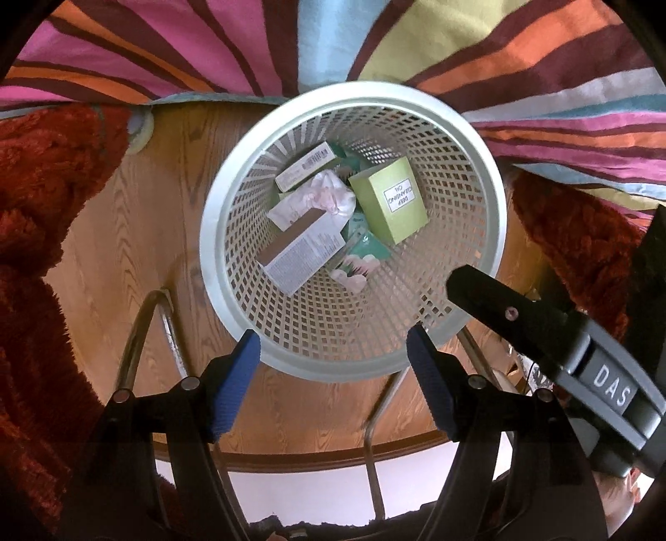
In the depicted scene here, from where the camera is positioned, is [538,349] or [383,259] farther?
[383,259]

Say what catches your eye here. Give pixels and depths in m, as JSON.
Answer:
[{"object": "basket", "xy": [291, 358], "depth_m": 0.214}]

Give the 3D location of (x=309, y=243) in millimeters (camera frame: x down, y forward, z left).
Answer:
(-28, 248, 22)

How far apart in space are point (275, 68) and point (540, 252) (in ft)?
2.430

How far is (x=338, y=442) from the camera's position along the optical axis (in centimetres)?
72.9

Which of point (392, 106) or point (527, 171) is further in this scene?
point (527, 171)

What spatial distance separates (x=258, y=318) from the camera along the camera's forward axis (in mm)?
209

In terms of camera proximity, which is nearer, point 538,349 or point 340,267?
point 538,349

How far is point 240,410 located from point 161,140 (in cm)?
62.3

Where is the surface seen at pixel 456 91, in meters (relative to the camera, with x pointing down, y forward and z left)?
(-0.109, 0.113, -0.074)

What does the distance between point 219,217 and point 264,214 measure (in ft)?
0.564

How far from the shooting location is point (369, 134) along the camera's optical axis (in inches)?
9.14

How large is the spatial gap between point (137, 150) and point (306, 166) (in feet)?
0.868

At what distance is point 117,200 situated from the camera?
301 millimetres

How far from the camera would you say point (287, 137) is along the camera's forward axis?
0.522ft

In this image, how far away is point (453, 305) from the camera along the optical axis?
0.241 m

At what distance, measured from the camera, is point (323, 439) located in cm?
69.6

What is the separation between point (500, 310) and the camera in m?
0.081
